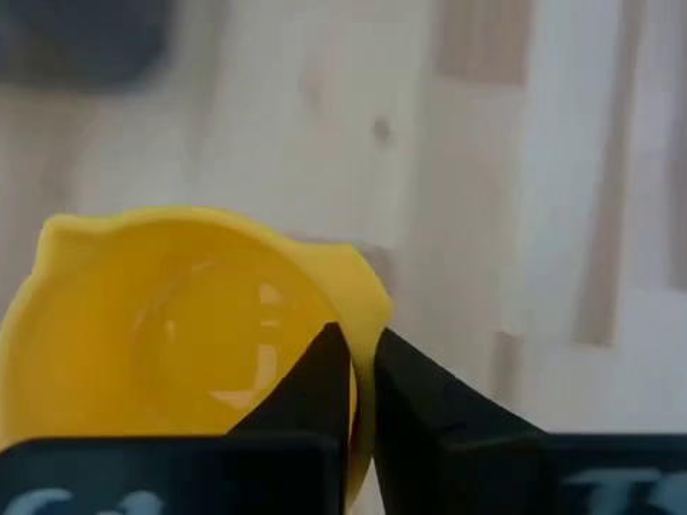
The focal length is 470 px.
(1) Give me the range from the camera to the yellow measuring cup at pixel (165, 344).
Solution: 129 mm
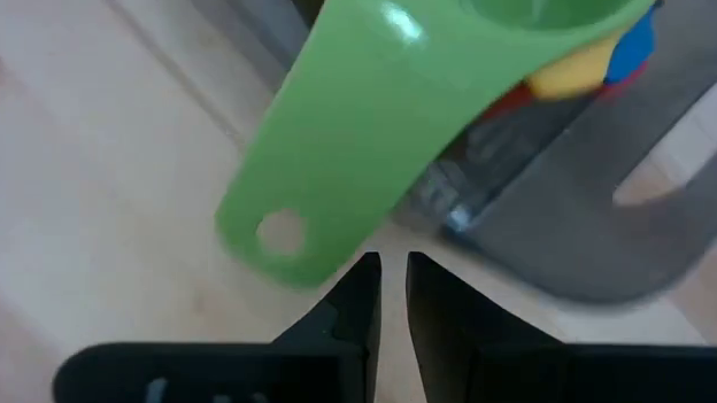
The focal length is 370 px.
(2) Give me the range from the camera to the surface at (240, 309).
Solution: 130 mm
